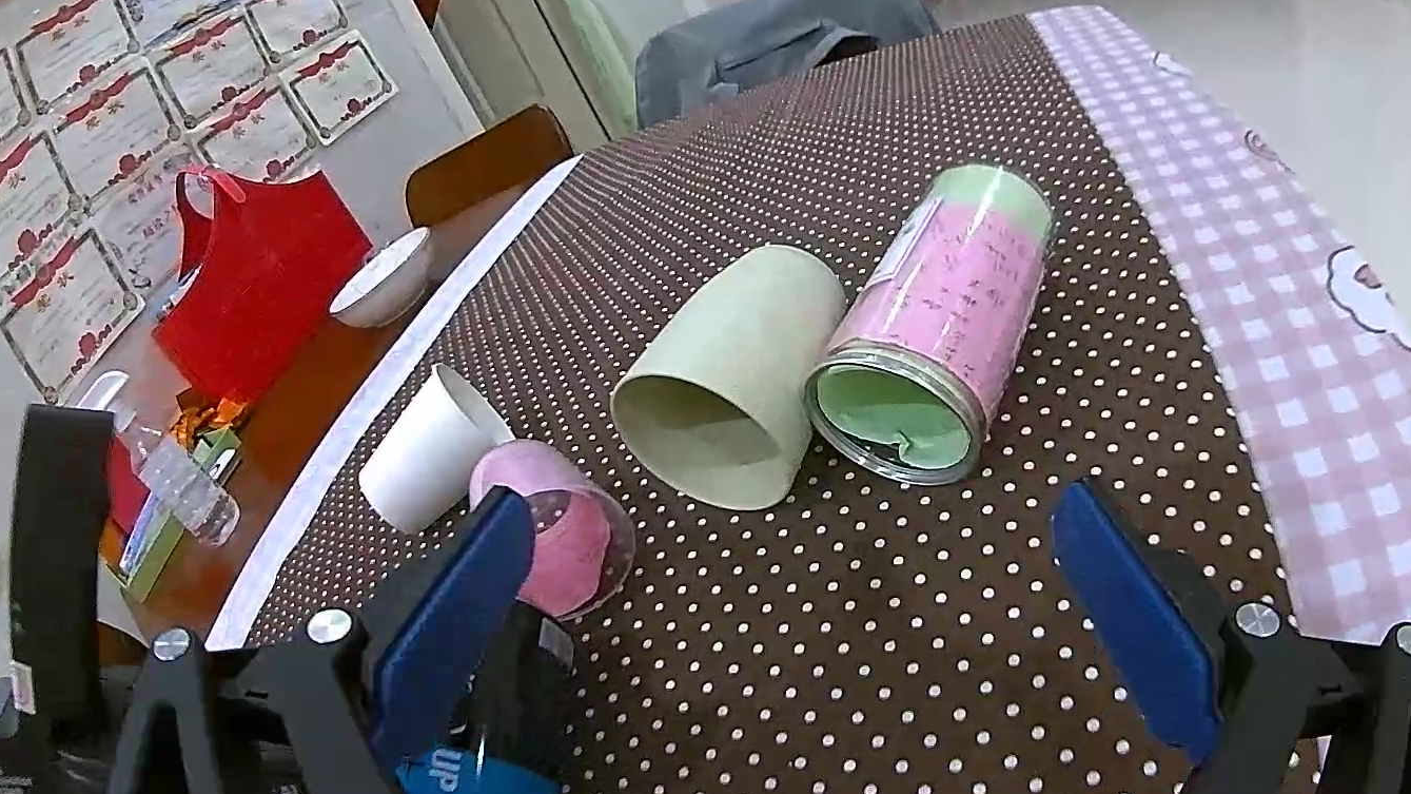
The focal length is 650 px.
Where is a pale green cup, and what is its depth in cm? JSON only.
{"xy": [733, 382], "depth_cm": 22.6}
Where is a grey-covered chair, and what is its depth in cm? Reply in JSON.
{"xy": [781, 23], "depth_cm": 95.9}
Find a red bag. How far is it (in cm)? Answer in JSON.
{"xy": [254, 276], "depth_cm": 76.2}
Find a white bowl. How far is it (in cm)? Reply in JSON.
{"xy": [386, 282], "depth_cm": 64.8}
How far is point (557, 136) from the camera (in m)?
1.032
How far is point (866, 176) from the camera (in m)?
0.466
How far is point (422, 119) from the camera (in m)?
1.412
